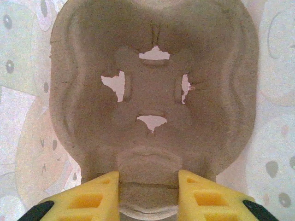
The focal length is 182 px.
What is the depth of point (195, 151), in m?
0.098
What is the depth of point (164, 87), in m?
0.125
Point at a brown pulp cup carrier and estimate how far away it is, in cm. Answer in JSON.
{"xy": [152, 87], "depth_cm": 12.6}
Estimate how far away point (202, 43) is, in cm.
10.6
